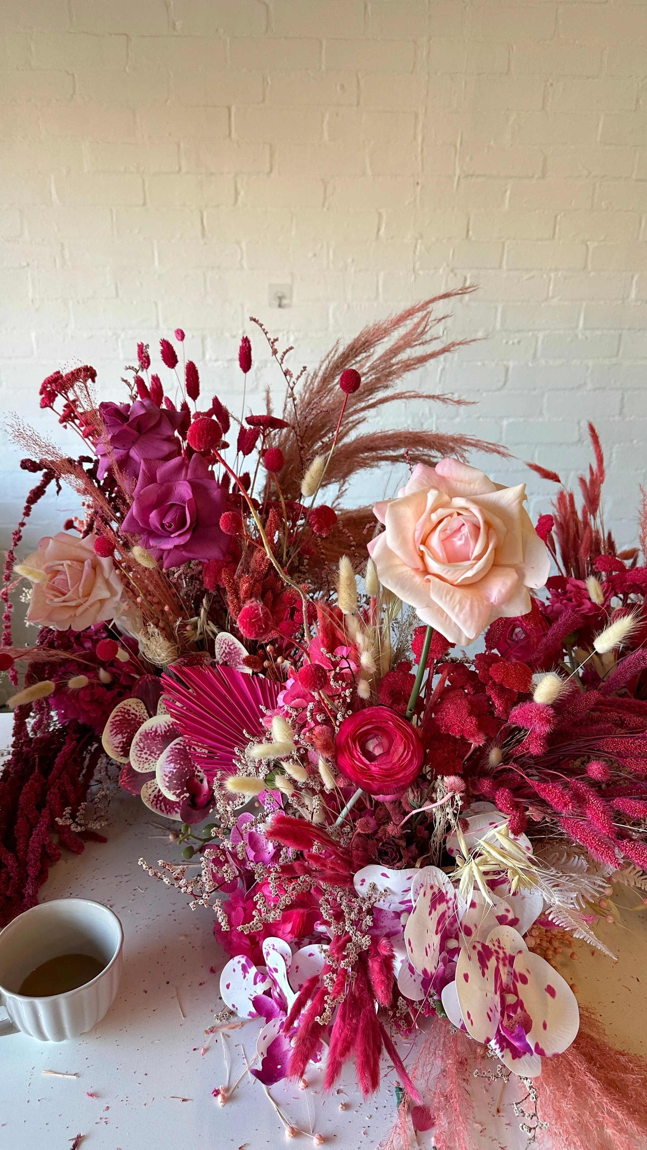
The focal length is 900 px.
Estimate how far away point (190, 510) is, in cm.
71.8
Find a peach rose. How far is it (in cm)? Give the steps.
Pixel: (458, 549)
Endpoints: (403, 489), (521, 613)
Apparent size = √((521 − 403)² + (613 − 489)²) = 171 px
Physical size ≈ 9.8 cm
Distance = focal length × physical size ÷ apparent size = 900 × 9.8 ÷ 171 = 51.6 cm
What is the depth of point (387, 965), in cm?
58.8
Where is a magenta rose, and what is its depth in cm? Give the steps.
Pixel: (179, 512)
Endpoints: (155, 460), (203, 561)
Apparent size = √((203 − 155)² + (561 − 460)²) = 112 px
Physical size ≈ 9.0 cm
Distance = focal length × physical size ÷ apparent size = 900 × 9.0 ÷ 112 = 72.3 cm
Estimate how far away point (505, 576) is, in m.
0.514
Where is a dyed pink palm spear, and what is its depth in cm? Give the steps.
Pixel: (218, 711)
Endpoints: (173, 672), (249, 739)
Apparent size = √((249 − 173)² + (739 − 672)²) = 101 px
Physical size ≈ 7.4 cm
Distance = focal length × physical size ÷ apparent size = 900 × 7.4 ÷ 101 = 65.9 cm
